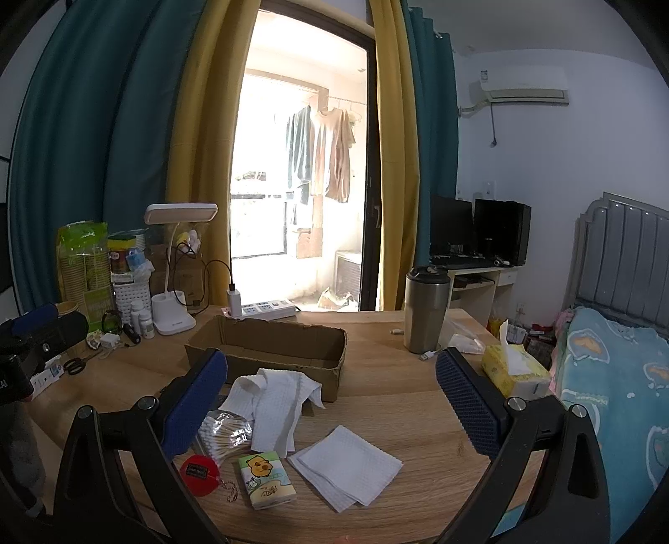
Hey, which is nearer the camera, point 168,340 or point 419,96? point 168,340
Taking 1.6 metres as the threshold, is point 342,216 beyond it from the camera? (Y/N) Y
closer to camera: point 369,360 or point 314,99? point 369,360
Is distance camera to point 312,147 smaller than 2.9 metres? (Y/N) Y
